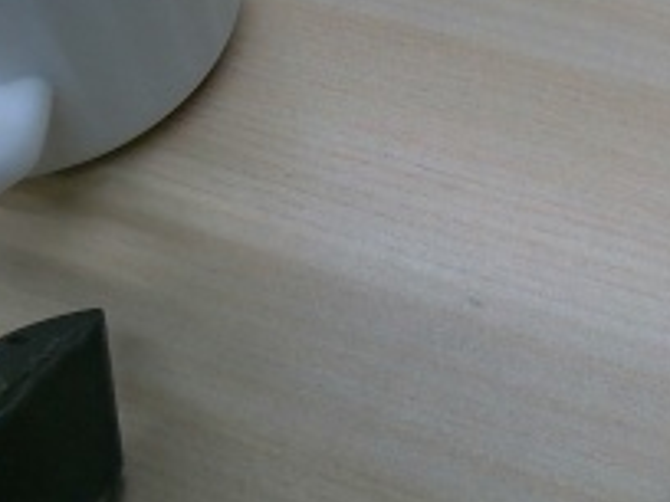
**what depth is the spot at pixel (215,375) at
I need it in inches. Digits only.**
4.2

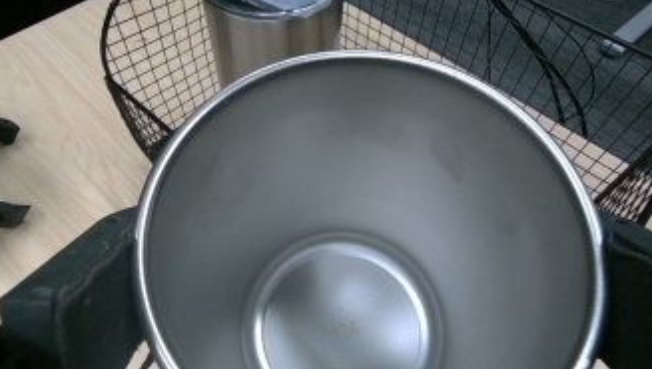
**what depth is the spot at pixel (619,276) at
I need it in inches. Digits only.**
3.0

